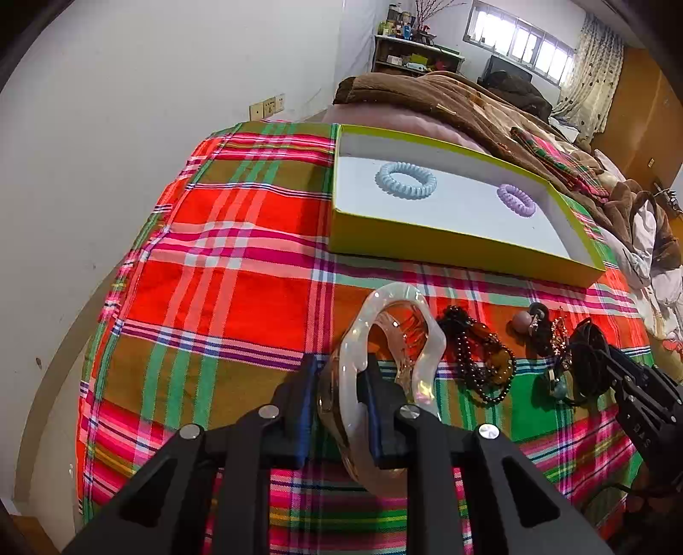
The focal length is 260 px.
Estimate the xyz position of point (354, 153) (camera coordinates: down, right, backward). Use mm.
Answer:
(-143, 18, -242)

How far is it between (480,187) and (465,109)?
1.294 feet

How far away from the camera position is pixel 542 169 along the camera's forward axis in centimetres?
43.8

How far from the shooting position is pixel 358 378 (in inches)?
3.86

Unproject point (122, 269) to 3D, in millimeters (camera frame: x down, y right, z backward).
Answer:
(-18, -158, -145)

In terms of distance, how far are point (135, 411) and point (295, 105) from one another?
1.466m

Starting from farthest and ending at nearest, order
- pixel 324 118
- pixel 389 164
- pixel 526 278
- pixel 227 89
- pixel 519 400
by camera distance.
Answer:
1. pixel 227 89
2. pixel 324 118
3. pixel 389 164
4. pixel 526 278
5. pixel 519 400

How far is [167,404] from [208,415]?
24 mm

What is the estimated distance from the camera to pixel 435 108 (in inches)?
14.77

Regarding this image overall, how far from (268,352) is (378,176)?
17.7 cm

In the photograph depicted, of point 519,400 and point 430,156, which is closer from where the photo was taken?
point 519,400

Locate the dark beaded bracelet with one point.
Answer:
(478,359)

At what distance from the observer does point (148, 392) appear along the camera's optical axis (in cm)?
10.4

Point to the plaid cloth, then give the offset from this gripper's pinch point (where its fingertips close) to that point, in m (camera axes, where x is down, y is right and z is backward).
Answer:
[231, 290], offset (-0.036, -0.060, -0.009)

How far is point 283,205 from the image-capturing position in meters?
0.186

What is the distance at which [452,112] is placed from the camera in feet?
1.243

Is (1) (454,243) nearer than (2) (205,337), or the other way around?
(2) (205,337)

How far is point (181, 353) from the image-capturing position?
0.117m

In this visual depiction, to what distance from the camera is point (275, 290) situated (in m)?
0.145
